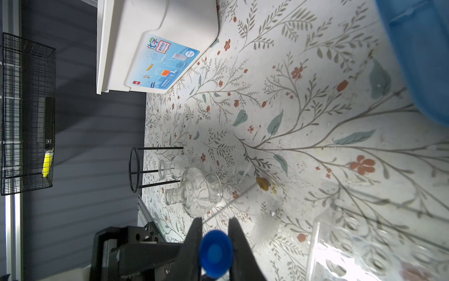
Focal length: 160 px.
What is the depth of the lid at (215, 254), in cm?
6.6
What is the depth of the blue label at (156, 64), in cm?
32.7
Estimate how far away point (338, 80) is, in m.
0.148
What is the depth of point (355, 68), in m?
0.138
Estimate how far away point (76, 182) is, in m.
0.602
